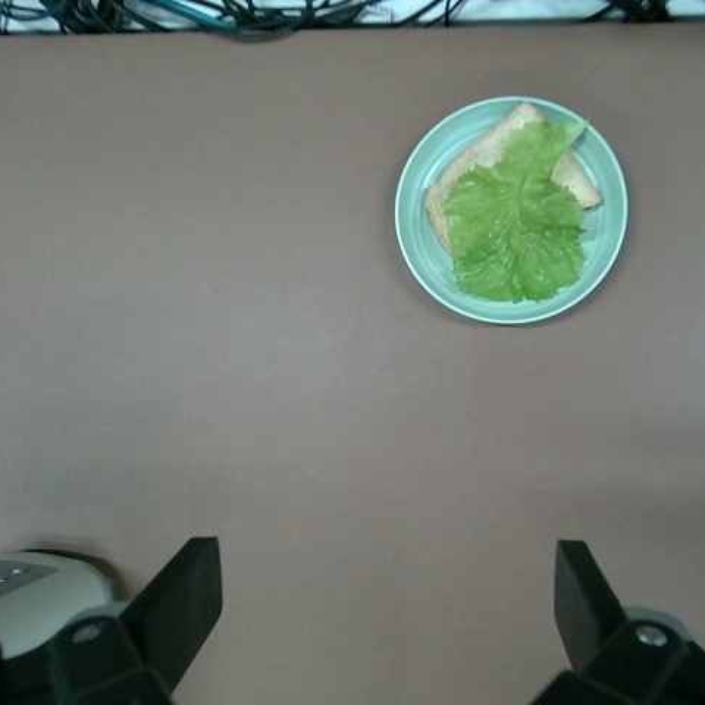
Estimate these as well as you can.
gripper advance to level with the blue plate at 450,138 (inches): 14
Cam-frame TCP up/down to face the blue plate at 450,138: up
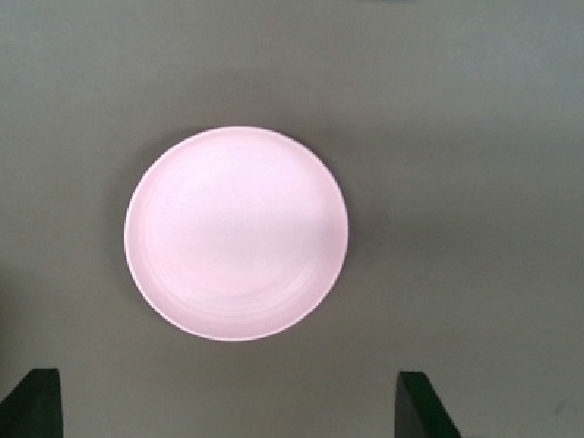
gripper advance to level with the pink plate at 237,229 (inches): 14
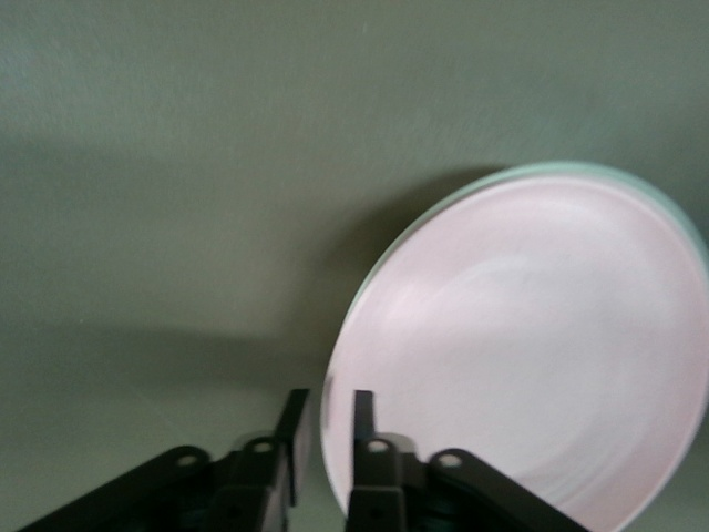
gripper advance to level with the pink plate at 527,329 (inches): 2
